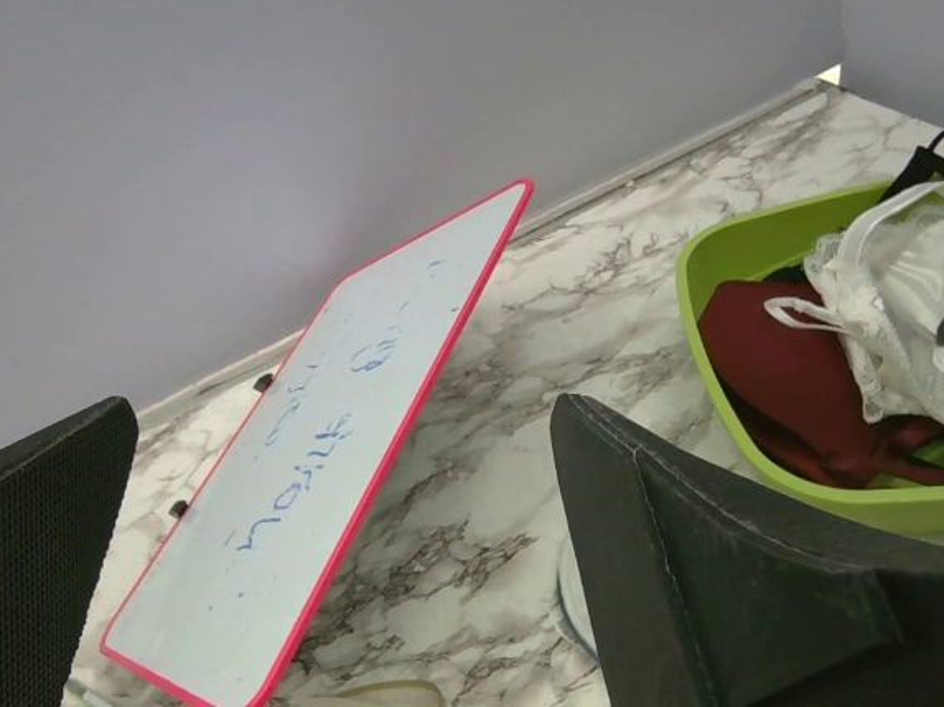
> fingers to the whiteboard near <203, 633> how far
13.5 in
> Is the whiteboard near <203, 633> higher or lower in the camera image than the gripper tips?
lower
